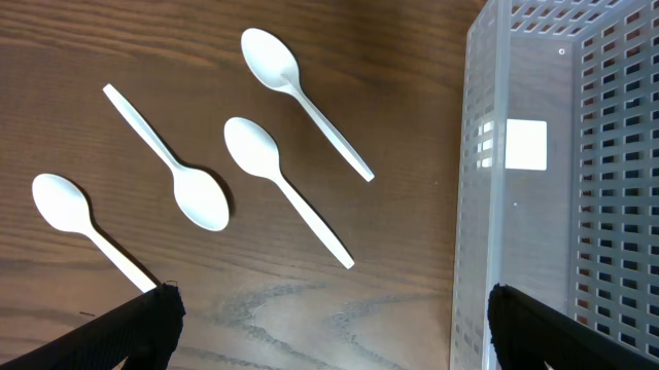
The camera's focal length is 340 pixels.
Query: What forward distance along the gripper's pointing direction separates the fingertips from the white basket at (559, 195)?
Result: 19.6 cm
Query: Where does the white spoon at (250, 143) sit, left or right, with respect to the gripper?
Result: left
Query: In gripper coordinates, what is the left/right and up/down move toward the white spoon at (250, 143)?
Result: 7.2 cm left, 2.4 cm down
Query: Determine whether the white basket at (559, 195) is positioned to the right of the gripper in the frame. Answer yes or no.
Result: yes
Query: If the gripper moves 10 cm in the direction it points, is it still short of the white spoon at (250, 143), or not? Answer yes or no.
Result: yes
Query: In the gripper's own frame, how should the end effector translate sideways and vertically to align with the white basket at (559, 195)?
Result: 20.7 cm right, 6.9 cm down
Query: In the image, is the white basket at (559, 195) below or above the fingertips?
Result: above
